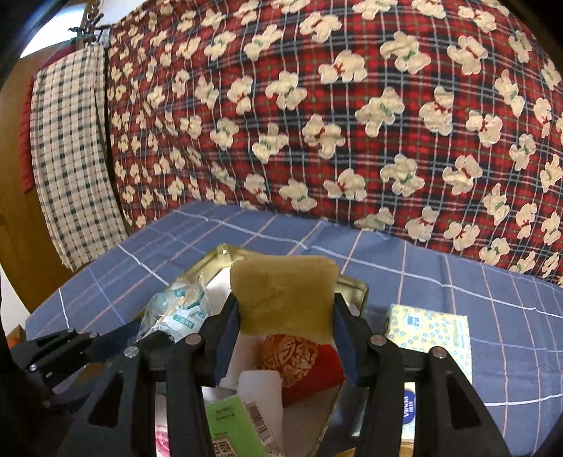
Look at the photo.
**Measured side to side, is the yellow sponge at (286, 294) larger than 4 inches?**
no

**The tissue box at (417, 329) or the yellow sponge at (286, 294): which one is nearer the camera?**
I'd say the yellow sponge.

